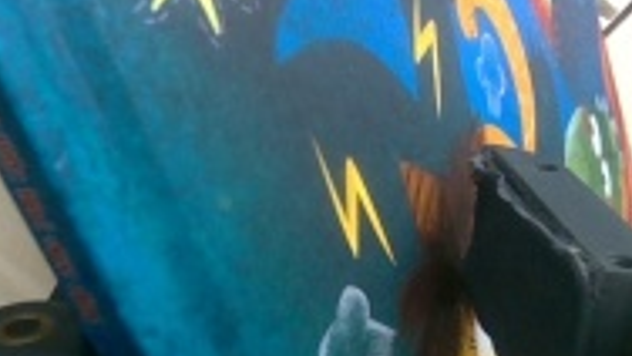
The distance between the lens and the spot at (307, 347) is 3 inches.
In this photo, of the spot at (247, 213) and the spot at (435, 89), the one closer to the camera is the spot at (247, 213).
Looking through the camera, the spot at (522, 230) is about 3 inches away.
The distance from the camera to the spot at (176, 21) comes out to 2 inches.
